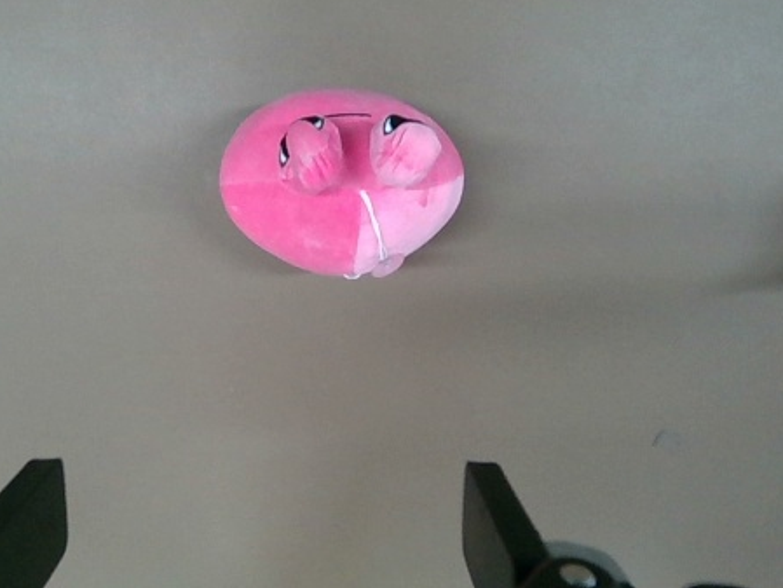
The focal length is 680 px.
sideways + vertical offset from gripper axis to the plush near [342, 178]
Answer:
right 0.034 m; up 0.082 m
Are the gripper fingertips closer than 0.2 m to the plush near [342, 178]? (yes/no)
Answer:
no
